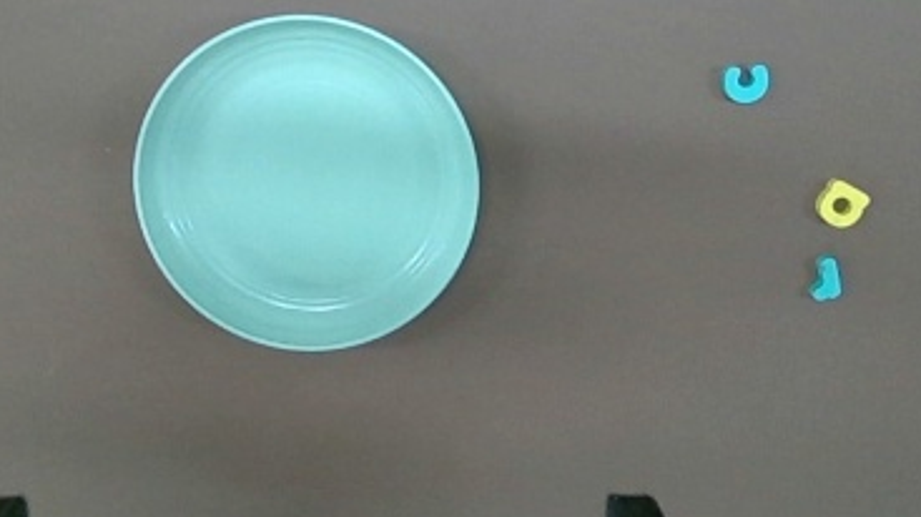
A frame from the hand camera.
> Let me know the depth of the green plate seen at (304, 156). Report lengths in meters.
That's 0.572 m.
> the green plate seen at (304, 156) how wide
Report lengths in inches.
Something like 7.8 in.
